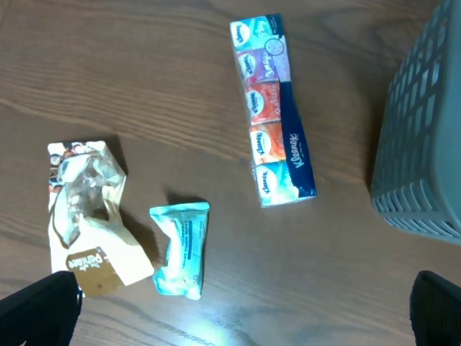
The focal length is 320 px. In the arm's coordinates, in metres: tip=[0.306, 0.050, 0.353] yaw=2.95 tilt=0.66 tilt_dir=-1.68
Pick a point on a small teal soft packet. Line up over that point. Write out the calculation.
Small teal soft packet: pixel (180, 219)
Spot straight below the gripper: (245, 251)
Error right in the picture ≈ -0.084 m
Error up in the picture ≈ 0.042 m
Picture right, in the arm's axes = (cos(yaw), sin(yaw)) = (cos(2.95), sin(2.95)) = (-0.982, 0.190)
Picture up, in the arm's axes = (-sin(yaw), cos(yaw)) = (-0.190, -0.982)
Move = error right · picture right + error up · picture up = -0.084 · (-0.982, 0.190) + 0.042 · (-0.190, -0.982) = (0.075, -0.057) m
New position = tip + move = (0.306, 0.050) + (0.075, -0.057) = (0.381, -0.007) m
Length of the move = √(0.075² + (-0.057)²) = 0.094 m
Already lined up (within 0.02 m)? 0.094 ≥ 0.02, so no
